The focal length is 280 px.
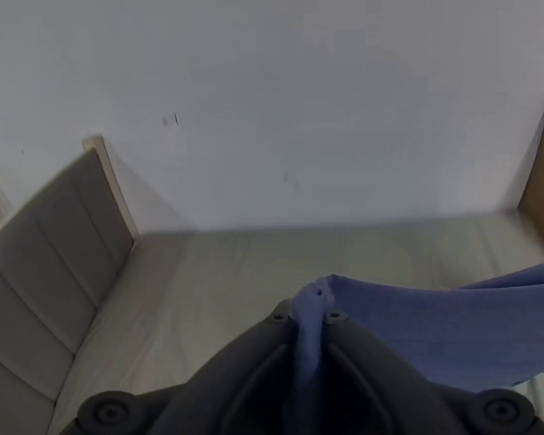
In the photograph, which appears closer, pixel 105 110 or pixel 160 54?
pixel 160 54

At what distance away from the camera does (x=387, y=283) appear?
68.0cm

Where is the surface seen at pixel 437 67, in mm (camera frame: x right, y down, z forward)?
(440, -397, 578)

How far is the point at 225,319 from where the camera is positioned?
65.0 cm

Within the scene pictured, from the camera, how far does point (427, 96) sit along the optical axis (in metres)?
0.63

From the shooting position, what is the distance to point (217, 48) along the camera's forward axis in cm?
61.1

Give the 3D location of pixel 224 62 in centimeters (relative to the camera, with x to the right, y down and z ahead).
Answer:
(-13.0, -39.3, 63.3)

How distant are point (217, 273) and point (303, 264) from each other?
9.68 inches

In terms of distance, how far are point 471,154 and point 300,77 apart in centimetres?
60.2

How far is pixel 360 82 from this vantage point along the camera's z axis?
0.63m

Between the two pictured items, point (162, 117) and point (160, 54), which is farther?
point (162, 117)

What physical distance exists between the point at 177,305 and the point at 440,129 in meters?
0.89

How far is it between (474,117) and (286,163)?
0.60m

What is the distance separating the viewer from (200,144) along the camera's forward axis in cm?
78.0

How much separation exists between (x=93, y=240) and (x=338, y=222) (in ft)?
2.54

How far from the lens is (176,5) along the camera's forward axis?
54.3cm

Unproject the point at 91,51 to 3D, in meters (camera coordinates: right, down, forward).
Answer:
(-0.553, -0.464, 0.612)

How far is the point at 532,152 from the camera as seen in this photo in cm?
68.4

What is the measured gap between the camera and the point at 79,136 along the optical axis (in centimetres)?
78.0

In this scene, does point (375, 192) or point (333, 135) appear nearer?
point (333, 135)

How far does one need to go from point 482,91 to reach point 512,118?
0.551ft
